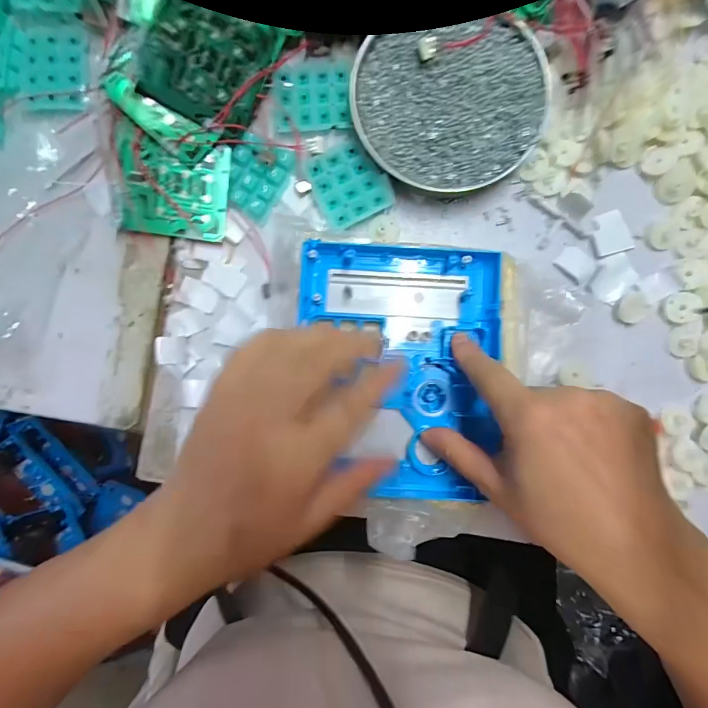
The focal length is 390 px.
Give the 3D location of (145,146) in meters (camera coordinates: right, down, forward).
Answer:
(-0.144, -0.144, 0.272)

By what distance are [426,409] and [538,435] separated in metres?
0.090

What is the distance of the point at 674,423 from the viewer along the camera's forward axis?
0.293m

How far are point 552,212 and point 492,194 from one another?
0.046 meters

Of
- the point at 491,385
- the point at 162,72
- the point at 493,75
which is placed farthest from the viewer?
the point at 493,75

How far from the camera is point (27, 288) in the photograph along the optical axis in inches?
11.30

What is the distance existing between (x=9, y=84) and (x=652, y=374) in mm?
517

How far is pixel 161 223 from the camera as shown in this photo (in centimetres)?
27.8

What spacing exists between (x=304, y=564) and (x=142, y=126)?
1.150 feet

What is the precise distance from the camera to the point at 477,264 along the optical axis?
26.3 centimetres

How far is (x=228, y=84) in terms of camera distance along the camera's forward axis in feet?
0.881

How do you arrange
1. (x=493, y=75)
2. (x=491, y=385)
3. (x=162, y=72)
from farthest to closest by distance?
(x=493, y=75) → (x=162, y=72) → (x=491, y=385)

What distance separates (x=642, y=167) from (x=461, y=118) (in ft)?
0.474

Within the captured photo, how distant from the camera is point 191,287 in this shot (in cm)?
29.4

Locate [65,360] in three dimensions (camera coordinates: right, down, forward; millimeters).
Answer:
(-214, 5, 292)

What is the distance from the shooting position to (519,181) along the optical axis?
299 millimetres

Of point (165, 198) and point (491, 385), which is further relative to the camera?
point (165, 198)

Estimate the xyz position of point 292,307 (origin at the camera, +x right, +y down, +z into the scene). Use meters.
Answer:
(-0.041, -0.031, 0.262)

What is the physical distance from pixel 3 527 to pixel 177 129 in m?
0.684

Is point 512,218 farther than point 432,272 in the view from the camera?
Yes

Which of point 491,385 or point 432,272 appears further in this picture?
point 432,272

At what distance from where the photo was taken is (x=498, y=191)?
11.85 inches

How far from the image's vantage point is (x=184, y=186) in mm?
281
